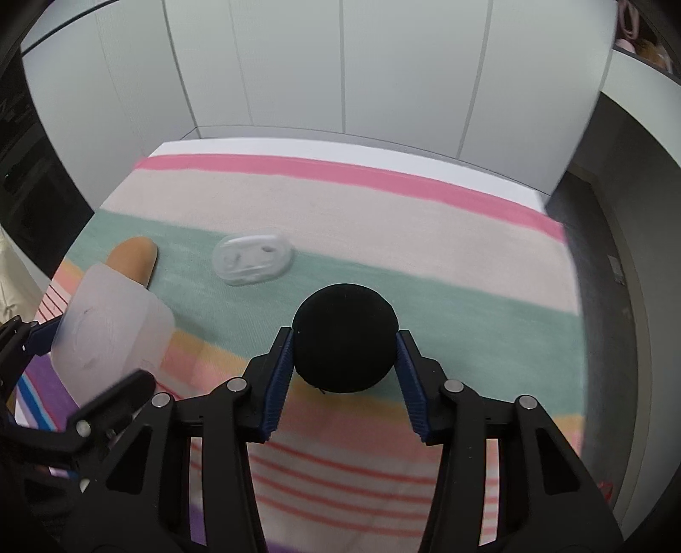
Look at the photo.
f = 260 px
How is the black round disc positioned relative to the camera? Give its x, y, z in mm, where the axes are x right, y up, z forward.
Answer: [2, -27, 116]
